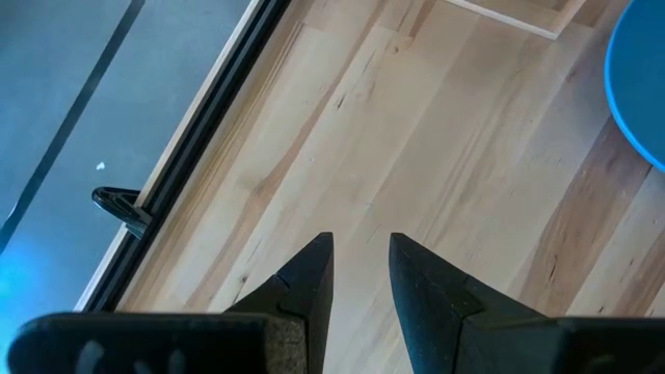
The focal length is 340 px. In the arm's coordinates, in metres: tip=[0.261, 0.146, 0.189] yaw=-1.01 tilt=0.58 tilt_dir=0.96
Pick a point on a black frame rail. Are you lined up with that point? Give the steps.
Black frame rail: at (234, 73)
Going straight down, the gripper lands at: (403, 249)
Error right in the picture ≈ -0.161 m
Error up in the picture ≈ 0.179 m
Picture right, in the arm's axes = (cos(yaw), sin(yaw)) = (cos(-1.01), sin(-1.01)) = (0.532, -0.847)
Picture up, in the arm's axes = (-sin(yaw), cos(yaw)) = (0.847, 0.532)
Move = error right · picture right + error up · picture up = -0.161 · (0.532, -0.847) + 0.179 · (0.847, 0.532) = (0.066, 0.232) m
New position = tip + move = (0.261, 0.146) + (0.066, 0.232) = (0.327, 0.378) m
Distance to move = √(0.066² + 0.232²) = 0.241 m
Lined up (within 0.02 m)? 0.241 ≥ 0.02, so no
